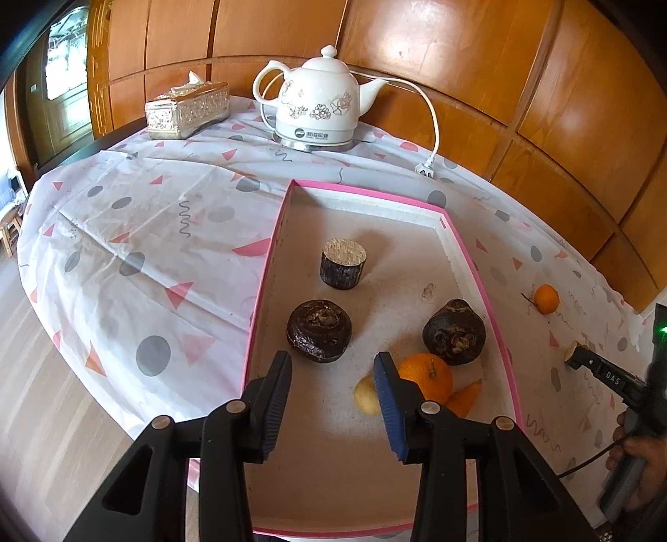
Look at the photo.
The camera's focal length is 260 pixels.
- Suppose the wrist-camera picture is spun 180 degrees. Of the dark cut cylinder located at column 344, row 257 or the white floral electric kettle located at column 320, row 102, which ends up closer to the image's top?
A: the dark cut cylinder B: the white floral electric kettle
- A
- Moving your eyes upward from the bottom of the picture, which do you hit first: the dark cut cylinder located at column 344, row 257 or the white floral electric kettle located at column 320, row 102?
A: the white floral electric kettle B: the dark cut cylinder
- B
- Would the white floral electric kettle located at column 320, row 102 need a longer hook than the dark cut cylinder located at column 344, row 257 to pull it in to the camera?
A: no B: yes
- B
